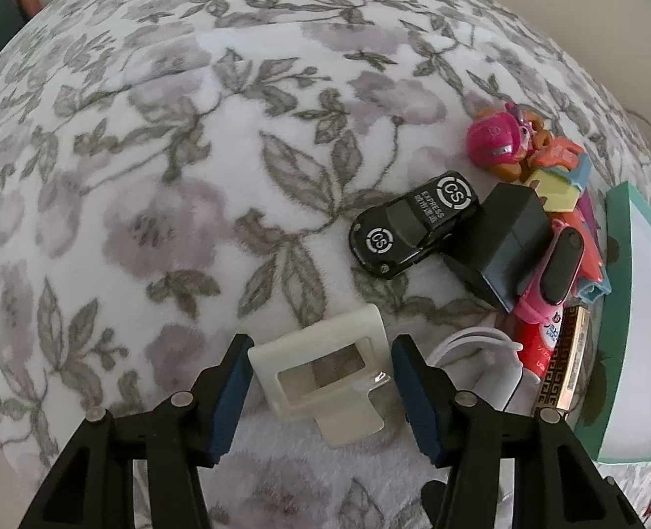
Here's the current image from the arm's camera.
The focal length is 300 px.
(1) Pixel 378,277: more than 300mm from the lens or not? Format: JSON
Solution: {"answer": false}
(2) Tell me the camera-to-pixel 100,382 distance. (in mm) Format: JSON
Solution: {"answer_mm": 118}
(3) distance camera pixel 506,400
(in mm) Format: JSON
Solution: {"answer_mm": 109}
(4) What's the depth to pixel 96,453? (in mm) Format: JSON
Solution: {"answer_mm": 45}
